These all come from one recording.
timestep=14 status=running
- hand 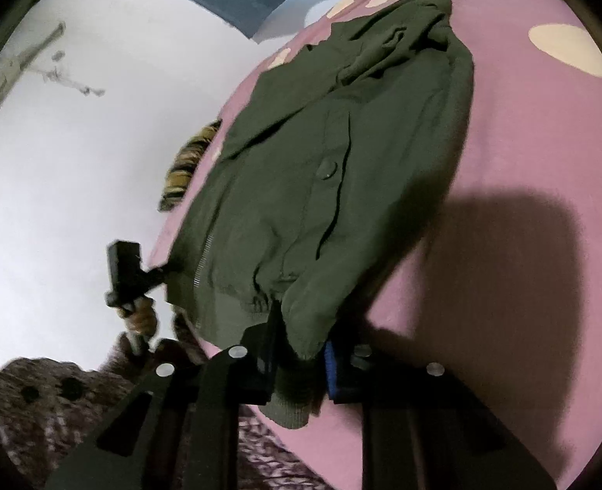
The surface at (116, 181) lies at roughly 35.5 inches from the camera.
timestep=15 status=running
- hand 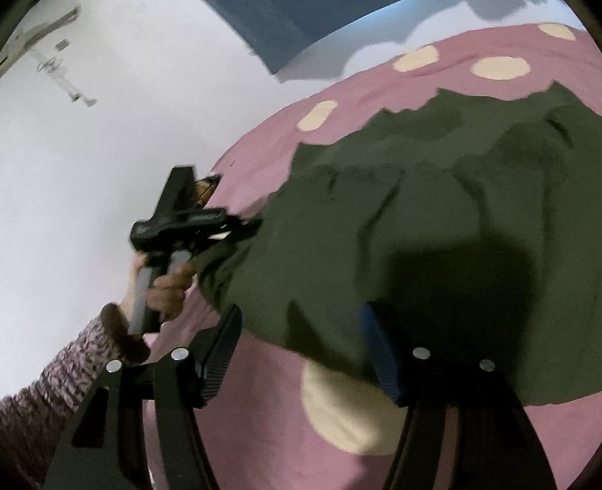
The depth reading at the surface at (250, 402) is 8.4 inches.
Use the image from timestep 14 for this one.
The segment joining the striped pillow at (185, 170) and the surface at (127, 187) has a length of 16.5 inches.
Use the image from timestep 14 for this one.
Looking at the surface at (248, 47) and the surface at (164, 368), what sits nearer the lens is the surface at (164, 368).
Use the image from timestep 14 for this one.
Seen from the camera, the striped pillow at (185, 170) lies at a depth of 33.1 inches.
